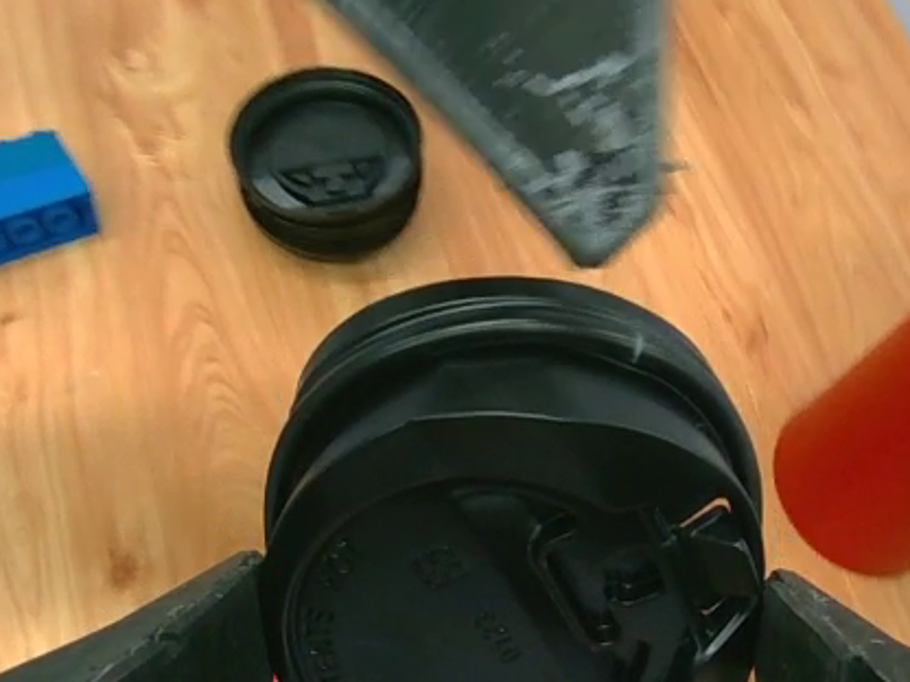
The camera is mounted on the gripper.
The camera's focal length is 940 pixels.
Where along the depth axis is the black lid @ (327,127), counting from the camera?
46.6 centimeters
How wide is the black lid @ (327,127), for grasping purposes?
8.9 centimeters
